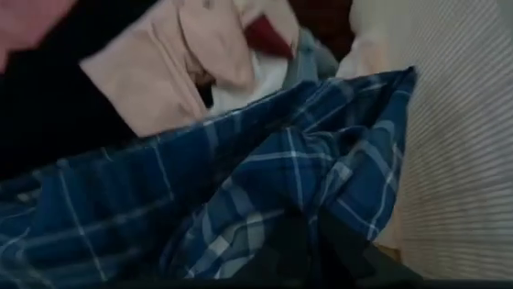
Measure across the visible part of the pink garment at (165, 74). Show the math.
True size: about 11.8 cm
Edges: (118, 111), (239, 18)
Size in pixels = sqrt((239 - 118)^2 + (111 - 18)^2) = 153 px
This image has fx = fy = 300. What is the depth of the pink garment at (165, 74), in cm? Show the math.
Depth = focal length * true size / size in pixels = 300 * 11.8 / 153 = 23.1 cm
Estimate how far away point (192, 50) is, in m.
0.227
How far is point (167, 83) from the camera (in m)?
0.221
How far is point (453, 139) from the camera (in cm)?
18.5
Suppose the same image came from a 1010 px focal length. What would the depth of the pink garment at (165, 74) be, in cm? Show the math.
Depth = focal length * true size / size in pixels = 1010 * 11.8 / 153 = 77.9 cm
